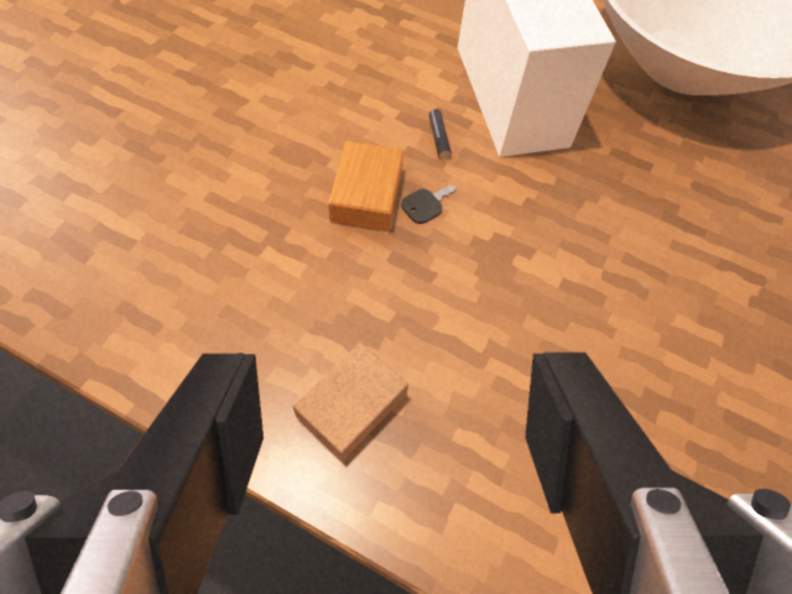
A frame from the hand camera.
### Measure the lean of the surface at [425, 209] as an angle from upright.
90 deg

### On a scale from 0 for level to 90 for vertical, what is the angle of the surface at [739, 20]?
45 deg

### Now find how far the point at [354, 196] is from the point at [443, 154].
0.088 m

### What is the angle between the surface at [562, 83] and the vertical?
0 deg

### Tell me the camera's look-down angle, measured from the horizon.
61 deg

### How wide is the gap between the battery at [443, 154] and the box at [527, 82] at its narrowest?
0.035 m

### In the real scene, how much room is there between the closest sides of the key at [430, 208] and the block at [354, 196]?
0.004 m

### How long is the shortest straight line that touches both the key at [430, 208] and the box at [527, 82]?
0.048 m

